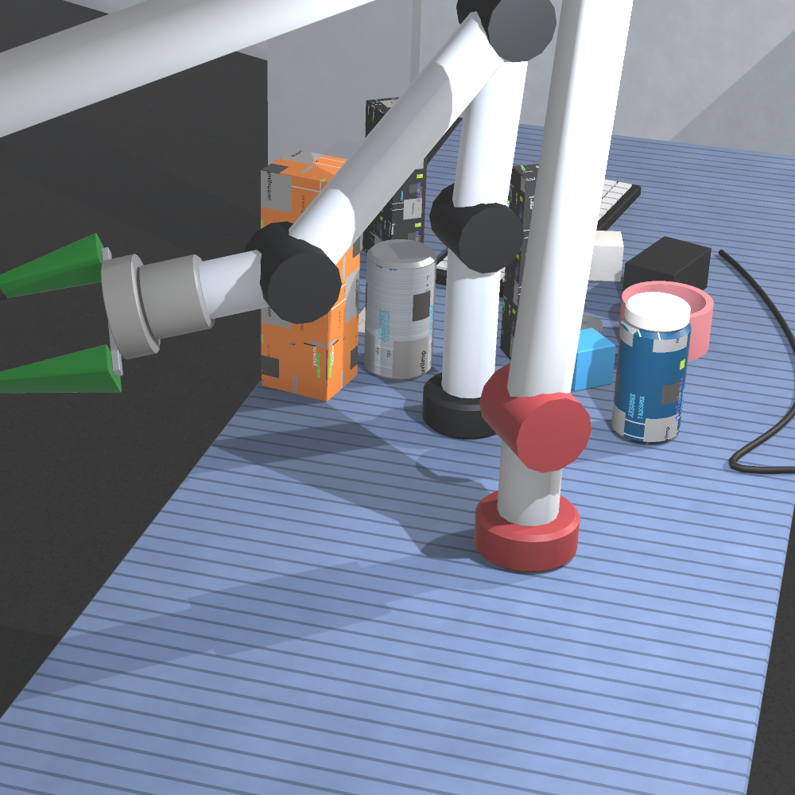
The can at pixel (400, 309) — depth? 5.7 feet
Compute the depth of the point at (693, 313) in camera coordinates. 5.9 feet
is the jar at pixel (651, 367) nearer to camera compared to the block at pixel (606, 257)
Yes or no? yes
